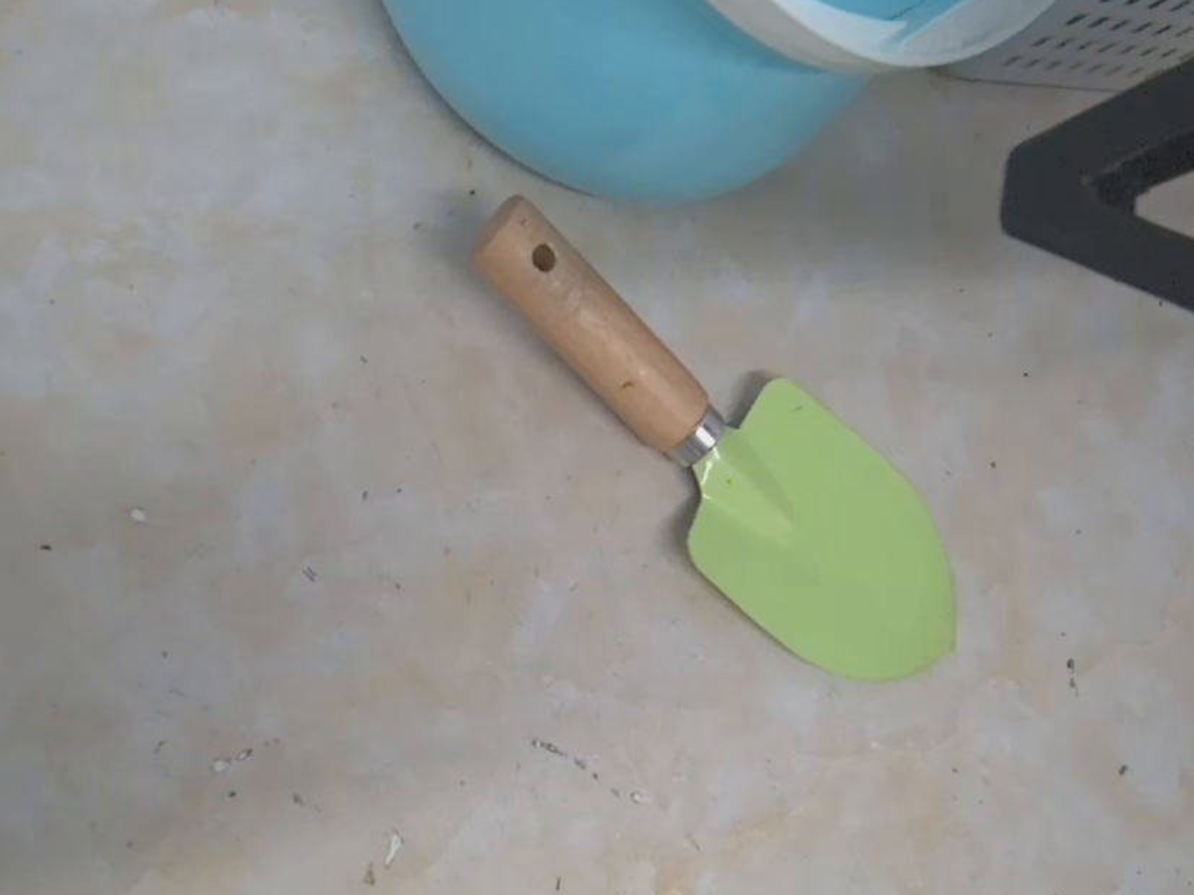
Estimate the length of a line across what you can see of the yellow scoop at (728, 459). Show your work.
True span ~ 18.7 cm
Opposite edges: (480, 240), (946, 651)
Span in pixels = sqrt((946 - 480)**2 + (651 - 240)**2) = 621 px
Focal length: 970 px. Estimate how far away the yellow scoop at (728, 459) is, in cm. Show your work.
Distance = focal length * true span / span in pixels = 970 * 18.7 / 621 = 29.2 cm
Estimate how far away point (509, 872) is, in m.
0.254
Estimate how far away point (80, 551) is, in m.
0.240
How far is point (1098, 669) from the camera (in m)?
0.333
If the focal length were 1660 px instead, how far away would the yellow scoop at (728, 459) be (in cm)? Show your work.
Distance = focal length * true span / span in pixels = 1660 * 18.7 / 621 = 50.0 cm
